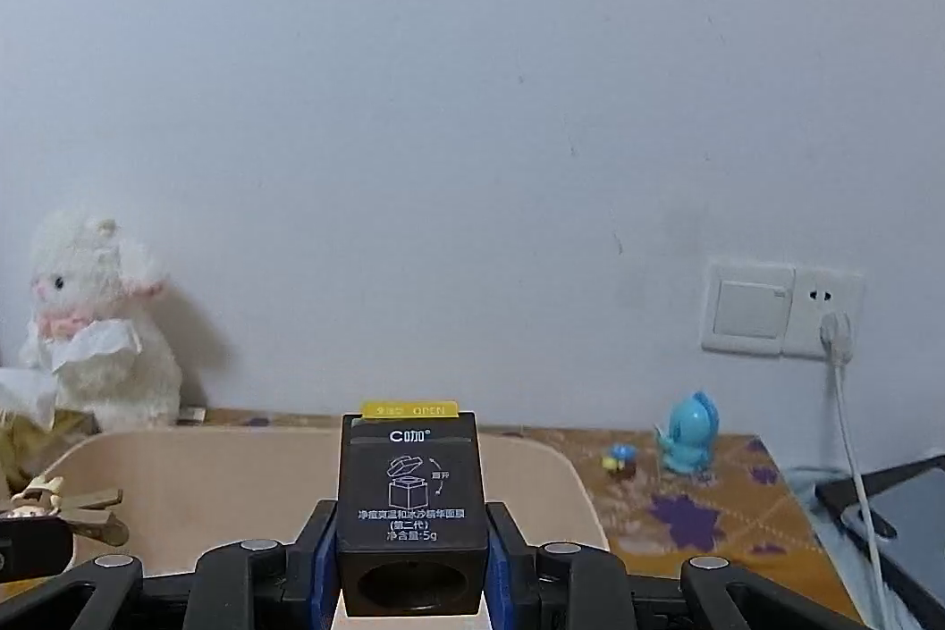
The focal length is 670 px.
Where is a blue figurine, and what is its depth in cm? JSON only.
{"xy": [692, 433], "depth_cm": 53.6}
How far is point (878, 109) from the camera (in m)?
0.48
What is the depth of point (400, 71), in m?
0.54
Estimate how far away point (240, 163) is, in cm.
58.2
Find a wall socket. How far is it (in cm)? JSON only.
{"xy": [821, 292], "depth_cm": 55.3}
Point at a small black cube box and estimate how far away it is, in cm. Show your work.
Pixel: (409, 478)
Edge pixels: (409, 419), (414, 614)
Size in pixels = √((414 - 409)² + (614 - 419)²) = 195 px
Physical size ≈ 4.1 cm
Depth = focal length · physical size / size in pixels = 670 · 4.1 / 195 = 14.1 cm
